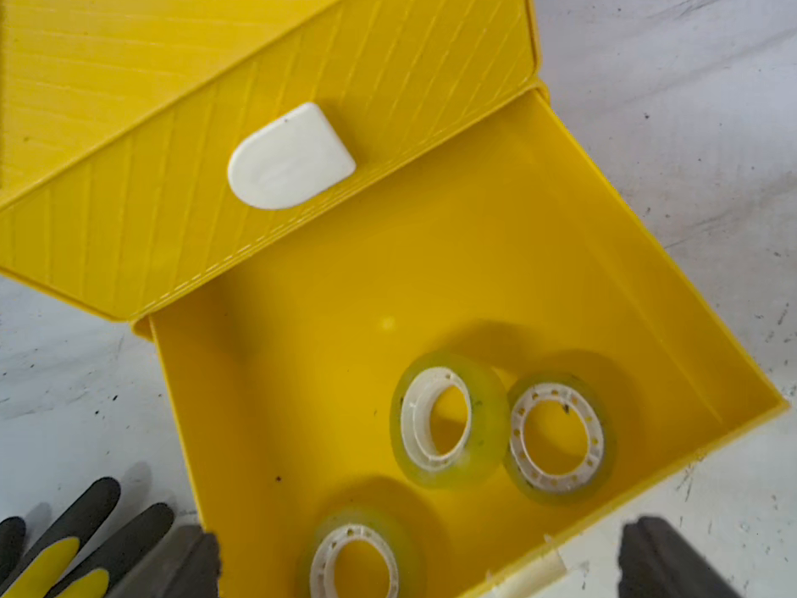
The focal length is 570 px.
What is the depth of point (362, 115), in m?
0.192
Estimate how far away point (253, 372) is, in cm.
27.9
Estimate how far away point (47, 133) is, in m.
0.175
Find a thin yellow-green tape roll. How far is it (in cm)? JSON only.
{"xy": [436, 465], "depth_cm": 21.5}
